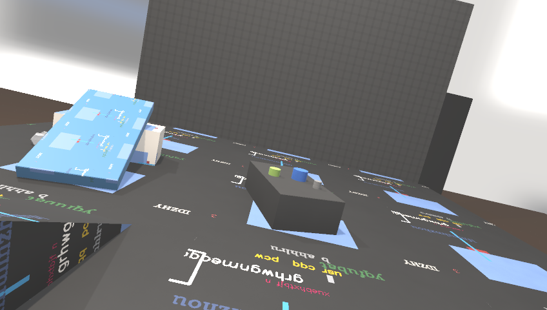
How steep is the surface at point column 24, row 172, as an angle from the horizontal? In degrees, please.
68°.

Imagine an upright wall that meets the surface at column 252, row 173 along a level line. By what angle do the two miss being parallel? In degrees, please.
0°.

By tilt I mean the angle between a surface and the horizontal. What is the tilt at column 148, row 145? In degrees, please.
90°.

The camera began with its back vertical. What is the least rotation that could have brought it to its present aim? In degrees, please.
9°.

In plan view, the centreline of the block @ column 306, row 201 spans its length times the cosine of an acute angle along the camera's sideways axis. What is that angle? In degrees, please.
73°.

